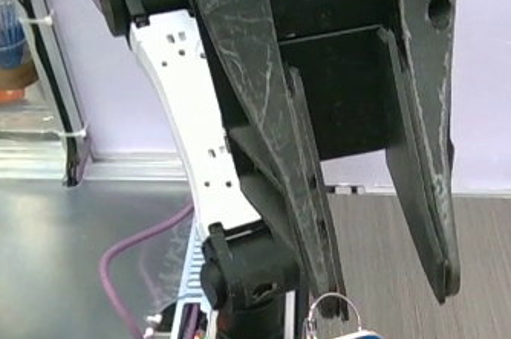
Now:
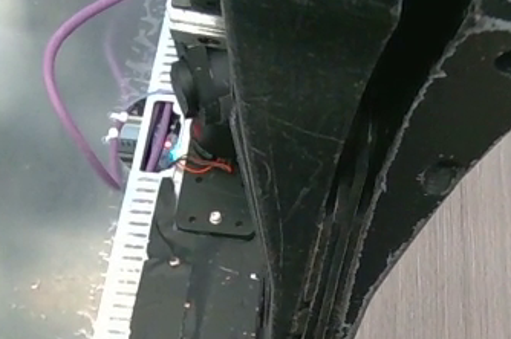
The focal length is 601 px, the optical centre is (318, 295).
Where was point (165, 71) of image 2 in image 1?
[193, 277]
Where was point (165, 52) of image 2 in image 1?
[192, 264]
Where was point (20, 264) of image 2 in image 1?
out of view
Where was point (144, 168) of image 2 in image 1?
out of view
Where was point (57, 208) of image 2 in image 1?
out of view
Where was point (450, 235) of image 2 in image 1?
out of view
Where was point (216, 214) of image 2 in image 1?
out of view
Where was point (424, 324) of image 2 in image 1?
out of view
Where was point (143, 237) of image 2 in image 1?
out of view
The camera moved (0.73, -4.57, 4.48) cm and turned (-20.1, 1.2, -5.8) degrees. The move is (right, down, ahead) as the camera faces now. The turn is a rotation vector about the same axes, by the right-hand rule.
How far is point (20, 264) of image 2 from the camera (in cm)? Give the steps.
Match in image 1: out of view, so can't triangulate
Estimated depth: about 49.1 cm
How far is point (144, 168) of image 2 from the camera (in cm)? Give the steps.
Match in image 1: out of view, so can't triangulate
Estimated depth: about 53.6 cm
